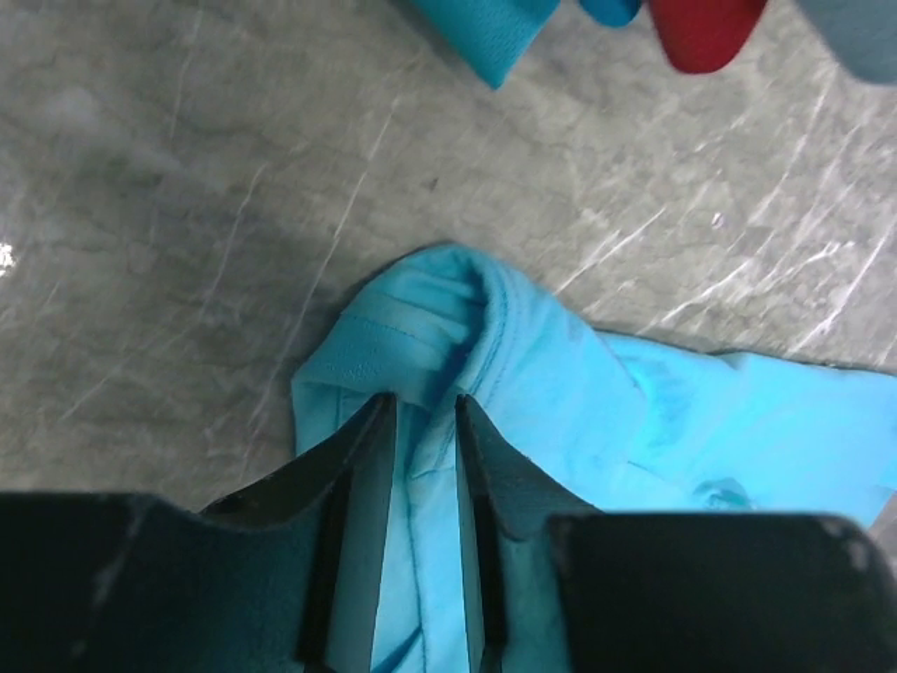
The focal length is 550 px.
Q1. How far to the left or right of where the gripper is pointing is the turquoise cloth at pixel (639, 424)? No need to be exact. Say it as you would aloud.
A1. Eight centimetres to the right

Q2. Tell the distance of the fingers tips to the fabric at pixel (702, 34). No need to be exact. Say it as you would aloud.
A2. Ten centimetres

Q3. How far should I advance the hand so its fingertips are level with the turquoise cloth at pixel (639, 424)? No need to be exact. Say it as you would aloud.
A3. Three centimetres

